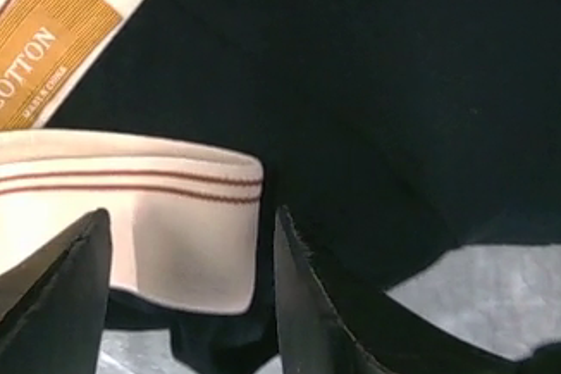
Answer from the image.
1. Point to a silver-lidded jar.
no silver-lidded jar in this image
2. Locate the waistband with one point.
<80, 176>
